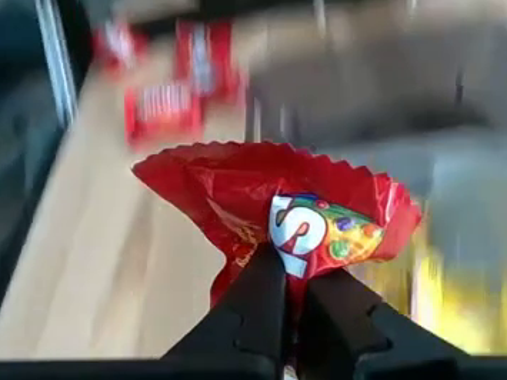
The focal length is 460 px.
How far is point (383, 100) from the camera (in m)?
0.42
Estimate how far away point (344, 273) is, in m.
0.09
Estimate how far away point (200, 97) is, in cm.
49.4
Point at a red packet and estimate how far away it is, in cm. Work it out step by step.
Location: (204, 67)
Edge pixels: (174, 62), (232, 62)
Span in the image = 232 - 174 = 58 px
Physical span ~ 7.2 cm
Depth = focal length * physical span / span in the image = 460 * 7.2 / 58 = 57.1 cm
